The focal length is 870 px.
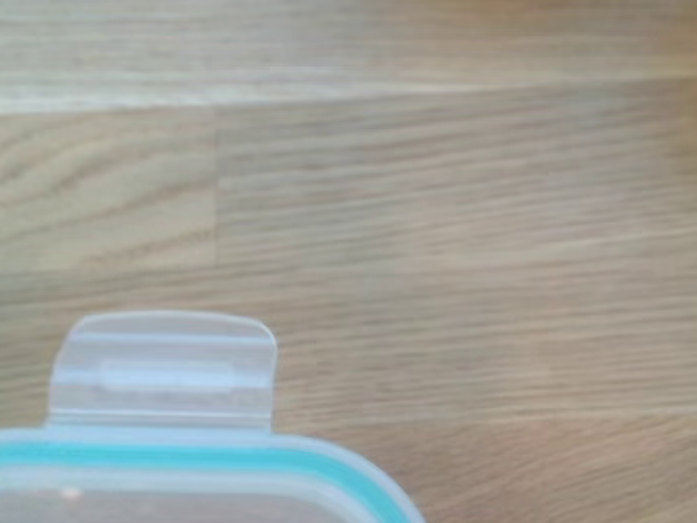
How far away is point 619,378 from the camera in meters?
0.249

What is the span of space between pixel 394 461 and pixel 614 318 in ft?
0.253

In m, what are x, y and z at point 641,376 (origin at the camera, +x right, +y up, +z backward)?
(0.085, -0.033, -0.249)

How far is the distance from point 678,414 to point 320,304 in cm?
10.8

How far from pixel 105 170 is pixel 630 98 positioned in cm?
16.3

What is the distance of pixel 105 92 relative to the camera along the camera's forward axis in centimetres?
28.0

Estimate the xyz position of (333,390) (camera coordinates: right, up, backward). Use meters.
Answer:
(-0.004, -0.038, -0.253)

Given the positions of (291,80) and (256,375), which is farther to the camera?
(291,80)

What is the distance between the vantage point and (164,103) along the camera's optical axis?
0.911 feet

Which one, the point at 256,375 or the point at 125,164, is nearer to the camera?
the point at 256,375

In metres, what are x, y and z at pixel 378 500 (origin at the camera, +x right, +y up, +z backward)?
(0.008, -0.067, -0.242)

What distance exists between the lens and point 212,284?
26.3 cm

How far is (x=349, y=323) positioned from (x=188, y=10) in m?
0.114

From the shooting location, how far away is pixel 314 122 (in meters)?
0.273

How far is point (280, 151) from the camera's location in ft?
0.891

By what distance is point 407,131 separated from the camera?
10.66 inches

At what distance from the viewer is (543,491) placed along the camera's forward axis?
0.243 meters

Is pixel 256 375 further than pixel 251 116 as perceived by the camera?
No

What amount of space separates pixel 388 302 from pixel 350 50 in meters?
0.082

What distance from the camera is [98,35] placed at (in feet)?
0.934

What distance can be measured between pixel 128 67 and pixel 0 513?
0.456 feet
